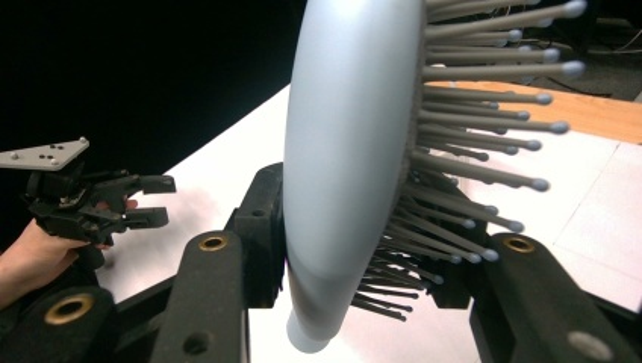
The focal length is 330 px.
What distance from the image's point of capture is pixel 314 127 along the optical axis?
0.182 ft

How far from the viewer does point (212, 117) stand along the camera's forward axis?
1.201m

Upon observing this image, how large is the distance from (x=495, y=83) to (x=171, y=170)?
0.544 meters

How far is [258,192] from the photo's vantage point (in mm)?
87

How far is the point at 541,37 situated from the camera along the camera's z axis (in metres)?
1.649

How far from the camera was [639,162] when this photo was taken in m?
0.312

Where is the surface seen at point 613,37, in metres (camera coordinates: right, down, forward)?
(1.350, -0.665, 1.507)

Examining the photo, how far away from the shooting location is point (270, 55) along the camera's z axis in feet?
4.137

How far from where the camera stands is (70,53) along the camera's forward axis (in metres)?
0.860

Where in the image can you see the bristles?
(470, 152)

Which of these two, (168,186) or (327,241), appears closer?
(327,241)

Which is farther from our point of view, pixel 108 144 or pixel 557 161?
pixel 108 144

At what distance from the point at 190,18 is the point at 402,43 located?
46.12 inches

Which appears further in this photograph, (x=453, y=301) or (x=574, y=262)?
(x=574, y=262)

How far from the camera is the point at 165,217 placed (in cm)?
36.5

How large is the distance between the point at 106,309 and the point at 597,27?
7.247 ft

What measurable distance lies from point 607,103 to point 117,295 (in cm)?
64.2

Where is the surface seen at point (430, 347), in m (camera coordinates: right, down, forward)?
(0.086, 0.129, 0.255)
